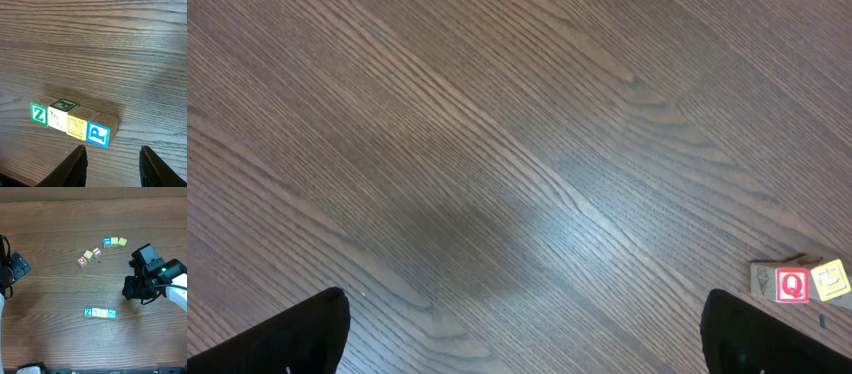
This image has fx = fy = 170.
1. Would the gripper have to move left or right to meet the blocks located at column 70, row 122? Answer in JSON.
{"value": "left"}
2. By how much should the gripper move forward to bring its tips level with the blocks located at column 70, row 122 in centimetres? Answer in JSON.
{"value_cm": 10.7}
